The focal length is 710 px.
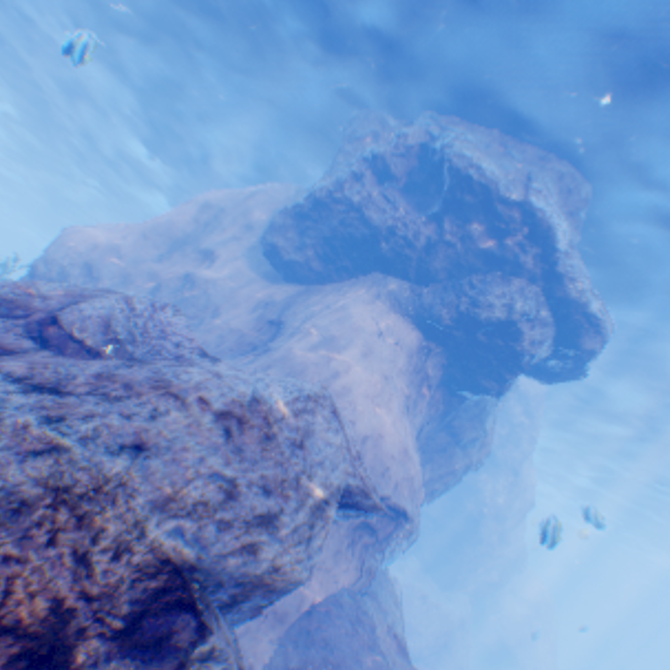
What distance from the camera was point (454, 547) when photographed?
29.1 m

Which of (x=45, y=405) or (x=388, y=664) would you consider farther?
(x=388, y=664)

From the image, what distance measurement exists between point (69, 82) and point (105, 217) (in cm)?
1796

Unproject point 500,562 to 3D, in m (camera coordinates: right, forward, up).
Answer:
(7.80, 32.30, -10.56)

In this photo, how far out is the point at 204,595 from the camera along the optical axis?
14.7 feet

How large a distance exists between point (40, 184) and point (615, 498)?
129ft

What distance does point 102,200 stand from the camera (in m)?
38.5

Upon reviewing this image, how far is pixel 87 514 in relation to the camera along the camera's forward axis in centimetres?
397

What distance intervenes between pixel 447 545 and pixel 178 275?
744 inches

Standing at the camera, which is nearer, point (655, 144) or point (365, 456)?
point (365, 456)

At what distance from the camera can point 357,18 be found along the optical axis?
13641 mm

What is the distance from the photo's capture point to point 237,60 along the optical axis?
17545 millimetres

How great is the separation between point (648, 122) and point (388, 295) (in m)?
5.61

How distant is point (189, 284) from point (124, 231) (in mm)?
2709

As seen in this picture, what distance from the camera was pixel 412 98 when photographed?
15085 mm

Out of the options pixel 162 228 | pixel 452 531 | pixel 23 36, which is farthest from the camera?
pixel 452 531

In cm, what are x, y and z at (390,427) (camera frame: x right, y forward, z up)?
(97, 1182, -155)

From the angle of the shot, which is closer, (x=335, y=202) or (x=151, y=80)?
(x=335, y=202)

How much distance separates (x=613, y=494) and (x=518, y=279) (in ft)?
111

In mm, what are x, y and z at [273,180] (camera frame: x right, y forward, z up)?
(-1937, 23524, 5097)

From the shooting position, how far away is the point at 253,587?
4.87 metres

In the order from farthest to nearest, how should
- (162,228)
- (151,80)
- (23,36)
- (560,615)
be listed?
(560,615), (23,36), (151,80), (162,228)

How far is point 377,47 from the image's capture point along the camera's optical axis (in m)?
14.1
